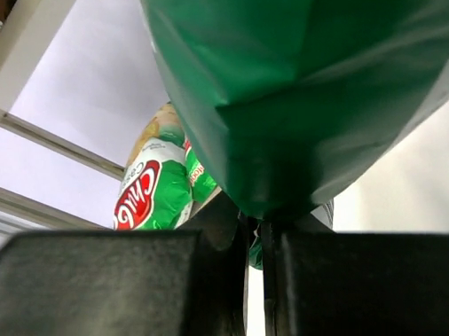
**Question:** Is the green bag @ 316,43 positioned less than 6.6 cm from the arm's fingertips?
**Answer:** no

